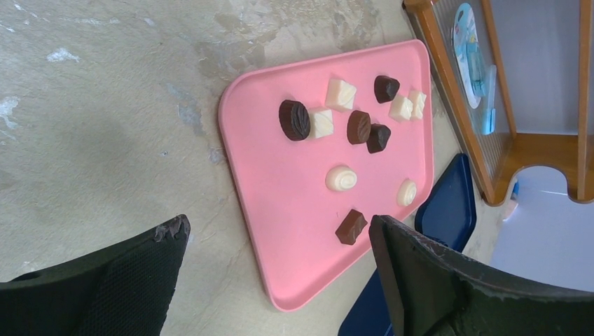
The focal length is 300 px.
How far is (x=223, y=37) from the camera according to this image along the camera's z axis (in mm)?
214

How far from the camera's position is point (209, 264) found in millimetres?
232

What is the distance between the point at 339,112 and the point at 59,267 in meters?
0.258

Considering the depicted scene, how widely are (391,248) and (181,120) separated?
15.6cm

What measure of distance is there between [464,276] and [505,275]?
0.036 ft

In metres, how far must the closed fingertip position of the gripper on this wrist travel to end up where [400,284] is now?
0.059

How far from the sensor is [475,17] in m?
0.450

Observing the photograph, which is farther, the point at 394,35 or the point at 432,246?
the point at 394,35

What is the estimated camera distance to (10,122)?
14.8 cm

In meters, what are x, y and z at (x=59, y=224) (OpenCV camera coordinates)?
(-0.136, 0.030, 0.166)

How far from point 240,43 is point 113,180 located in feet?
0.423

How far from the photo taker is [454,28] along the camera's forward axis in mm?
402

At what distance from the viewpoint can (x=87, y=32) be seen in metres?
0.163

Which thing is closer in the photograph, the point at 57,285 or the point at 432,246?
the point at 57,285

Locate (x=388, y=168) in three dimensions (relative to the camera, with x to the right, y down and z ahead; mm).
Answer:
(109, -3, 377)

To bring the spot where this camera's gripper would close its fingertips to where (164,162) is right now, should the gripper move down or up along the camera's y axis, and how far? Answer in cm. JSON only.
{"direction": "up", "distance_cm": 3.0}

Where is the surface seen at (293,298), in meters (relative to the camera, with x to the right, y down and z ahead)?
(-0.008, 0.124, 0.292)

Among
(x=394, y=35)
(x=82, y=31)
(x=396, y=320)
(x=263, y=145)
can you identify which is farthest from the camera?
(x=394, y=35)

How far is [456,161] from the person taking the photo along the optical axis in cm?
51.2

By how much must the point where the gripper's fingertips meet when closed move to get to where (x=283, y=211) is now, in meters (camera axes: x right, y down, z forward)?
(-0.009, 0.012, 0.125)

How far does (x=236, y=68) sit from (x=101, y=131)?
100mm

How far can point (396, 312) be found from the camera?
12.5cm

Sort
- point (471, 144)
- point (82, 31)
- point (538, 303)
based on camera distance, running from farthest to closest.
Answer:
point (471, 144), point (82, 31), point (538, 303)

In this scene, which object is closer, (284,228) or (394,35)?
(284,228)

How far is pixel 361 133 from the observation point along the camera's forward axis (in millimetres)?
313

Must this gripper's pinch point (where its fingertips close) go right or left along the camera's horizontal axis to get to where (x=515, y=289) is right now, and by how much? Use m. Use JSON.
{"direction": "right", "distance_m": 0.052}

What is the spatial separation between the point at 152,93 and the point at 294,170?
13.2 centimetres
